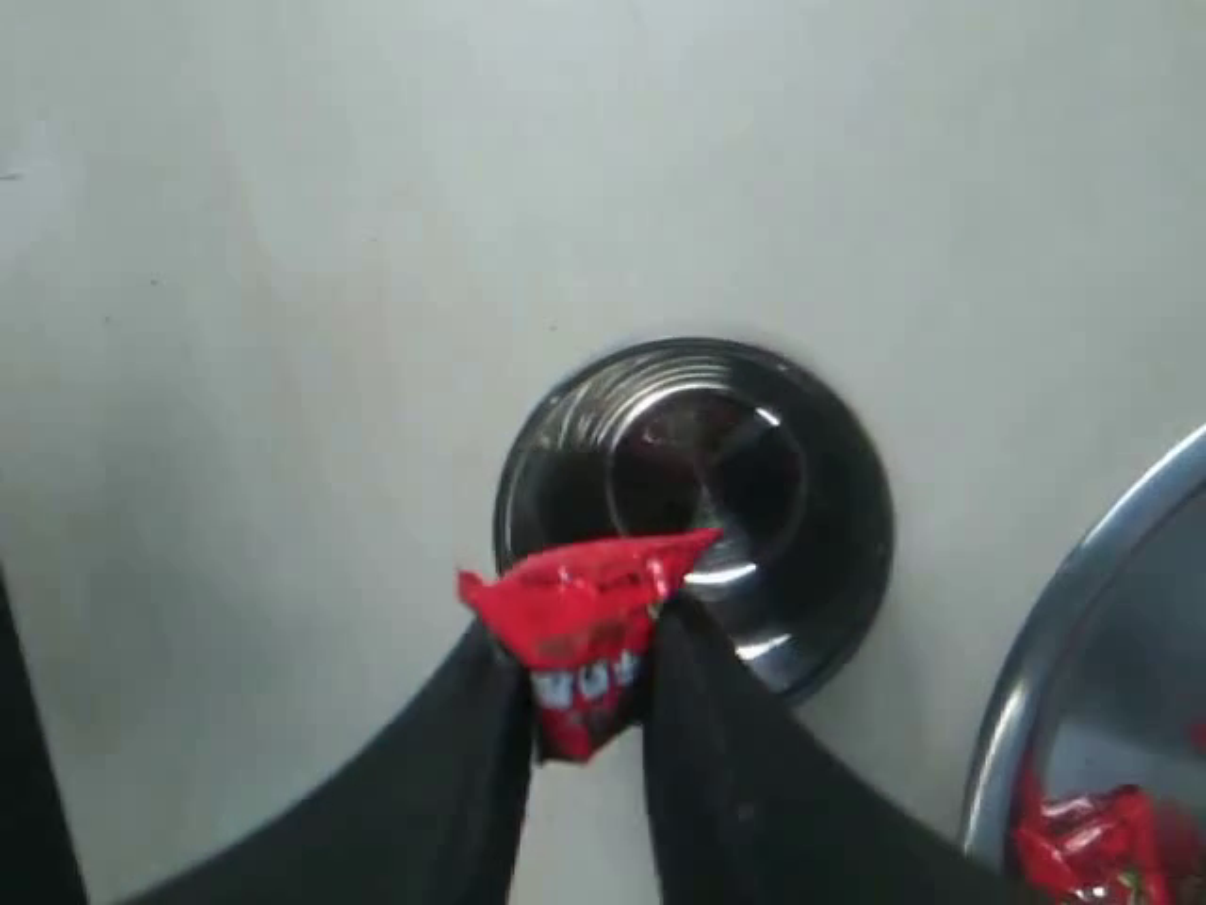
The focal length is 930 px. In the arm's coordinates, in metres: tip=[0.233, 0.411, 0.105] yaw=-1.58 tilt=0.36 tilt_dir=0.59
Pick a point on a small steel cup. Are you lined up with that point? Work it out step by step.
Small steel cup: pixel (754, 474)
Going straight down, the gripper lands at: (597, 660)
Error right in the image ≈ 0.017 m
Error up in the image ≈ 0.012 m
Image right, in the arm's axes = (cos(yaw), sin(yaw)) = (cos(-1.58), sin(-1.58)) = (-0.009, -1.000)
Image up, in the arm's axes = (-sin(yaw), cos(yaw)) = (1.000, -0.009)
Move = error right × image right + error up × image up = 0.017 × (-0.009, -1.000) + 0.012 × (1.000, -0.009) = (0.012, -0.017) m
Target = tip + move = (0.233, 0.411) + (0.012, -0.017) = (0.245, 0.394) m
Length of the move = √(0.012² + (-0.017)²) = 0.021 m
Lined up (within 0.02 m)? 0.021 ≥ 0.02, so no
